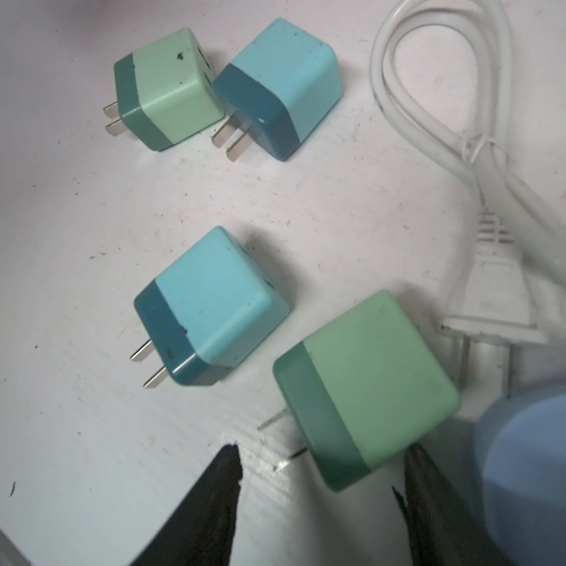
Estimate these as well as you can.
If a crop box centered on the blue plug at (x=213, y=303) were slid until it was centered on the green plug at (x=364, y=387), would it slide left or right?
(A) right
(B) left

(A) right

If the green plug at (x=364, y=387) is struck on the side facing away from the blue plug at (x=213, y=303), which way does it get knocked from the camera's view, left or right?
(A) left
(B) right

(A) left

